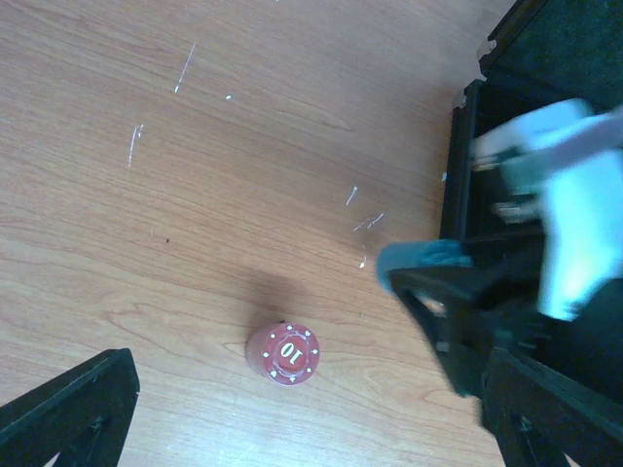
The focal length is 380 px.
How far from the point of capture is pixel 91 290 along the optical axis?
0.864 feet

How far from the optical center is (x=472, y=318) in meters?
0.156

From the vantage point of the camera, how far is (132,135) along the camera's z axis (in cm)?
28.4

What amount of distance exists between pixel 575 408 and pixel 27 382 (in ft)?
0.986

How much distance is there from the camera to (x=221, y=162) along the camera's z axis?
11.80 inches

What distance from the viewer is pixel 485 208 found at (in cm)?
34.9

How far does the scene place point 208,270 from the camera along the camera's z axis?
0.939ft

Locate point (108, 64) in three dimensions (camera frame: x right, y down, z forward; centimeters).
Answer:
(-15.1, -13.0, 28.6)

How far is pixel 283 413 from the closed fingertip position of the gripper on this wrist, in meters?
0.218

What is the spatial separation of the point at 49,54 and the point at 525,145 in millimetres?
318

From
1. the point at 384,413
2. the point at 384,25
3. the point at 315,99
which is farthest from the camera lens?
the point at 384,25

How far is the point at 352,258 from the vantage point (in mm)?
319

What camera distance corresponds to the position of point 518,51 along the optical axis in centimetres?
31.9

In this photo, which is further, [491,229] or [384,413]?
[491,229]

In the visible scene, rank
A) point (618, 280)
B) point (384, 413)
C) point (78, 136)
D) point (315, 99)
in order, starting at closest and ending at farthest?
1. point (618, 280)
2. point (78, 136)
3. point (384, 413)
4. point (315, 99)

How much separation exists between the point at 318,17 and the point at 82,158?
23.3 cm

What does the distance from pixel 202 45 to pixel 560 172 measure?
0.920 feet

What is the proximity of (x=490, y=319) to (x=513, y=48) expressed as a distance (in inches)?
10.83

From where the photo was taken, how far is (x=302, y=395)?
0.961 feet

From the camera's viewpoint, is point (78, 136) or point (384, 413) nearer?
point (78, 136)

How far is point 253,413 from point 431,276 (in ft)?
0.583

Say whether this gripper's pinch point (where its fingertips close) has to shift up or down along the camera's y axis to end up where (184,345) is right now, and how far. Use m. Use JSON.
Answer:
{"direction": "down", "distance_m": 0.046}

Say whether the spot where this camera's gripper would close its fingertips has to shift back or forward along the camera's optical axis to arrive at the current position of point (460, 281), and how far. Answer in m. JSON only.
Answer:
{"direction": "forward", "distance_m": 0.074}

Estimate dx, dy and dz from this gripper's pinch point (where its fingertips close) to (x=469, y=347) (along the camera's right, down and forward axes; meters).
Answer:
(0.069, 0.014, 0.067)

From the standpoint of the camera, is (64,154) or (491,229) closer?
(64,154)

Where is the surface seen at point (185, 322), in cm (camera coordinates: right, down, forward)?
(-8.9, 6.4, 27.7)

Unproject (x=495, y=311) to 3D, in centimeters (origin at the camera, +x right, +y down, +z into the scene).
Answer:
(7.4, 3.0, 14.9)
